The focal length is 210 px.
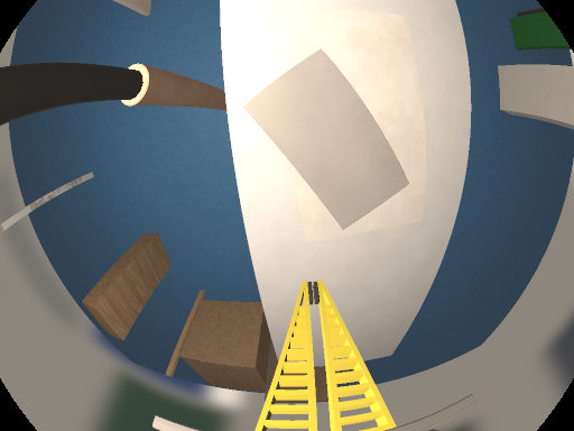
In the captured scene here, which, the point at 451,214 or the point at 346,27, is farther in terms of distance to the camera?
the point at 451,214

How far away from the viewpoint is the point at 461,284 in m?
1.587

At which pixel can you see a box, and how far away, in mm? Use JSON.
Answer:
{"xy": [330, 138], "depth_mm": 276}

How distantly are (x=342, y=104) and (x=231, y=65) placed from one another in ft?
0.670

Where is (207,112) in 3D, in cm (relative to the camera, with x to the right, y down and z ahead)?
(-44.7, -58.0, 100.2)

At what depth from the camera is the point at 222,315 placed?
1504 millimetres

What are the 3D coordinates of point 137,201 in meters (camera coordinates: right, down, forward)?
(-1.125, -0.105, 1.256)

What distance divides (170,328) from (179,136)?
2260mm

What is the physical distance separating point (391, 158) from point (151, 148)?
136.1 cm

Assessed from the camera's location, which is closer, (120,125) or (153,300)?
(120,125)

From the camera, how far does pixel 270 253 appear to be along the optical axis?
446mm

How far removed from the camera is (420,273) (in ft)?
1.549

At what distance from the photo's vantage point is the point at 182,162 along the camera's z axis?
3.709 feet

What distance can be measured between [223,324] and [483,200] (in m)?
2.395

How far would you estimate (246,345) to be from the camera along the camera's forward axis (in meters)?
1.255

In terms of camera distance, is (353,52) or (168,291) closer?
(353,52)

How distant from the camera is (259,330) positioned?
1373 millimetres

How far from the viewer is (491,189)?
111.0 cm
